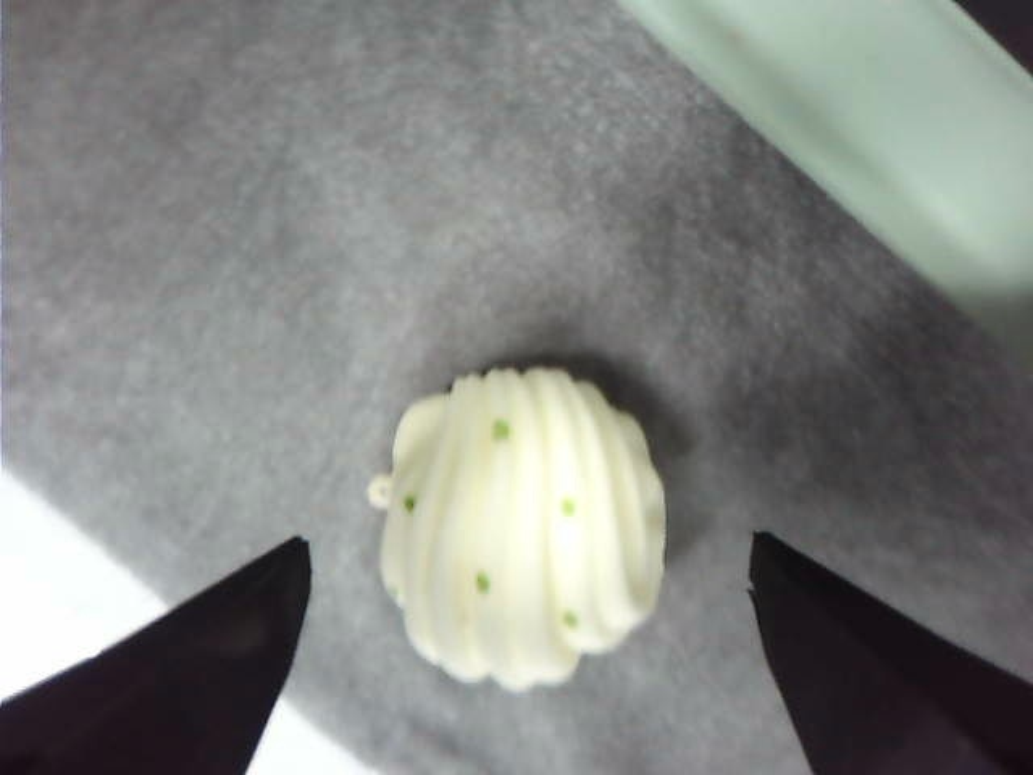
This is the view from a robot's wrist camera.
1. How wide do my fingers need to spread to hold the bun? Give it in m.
0.052 meters.
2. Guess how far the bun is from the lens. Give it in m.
0.120 meters.
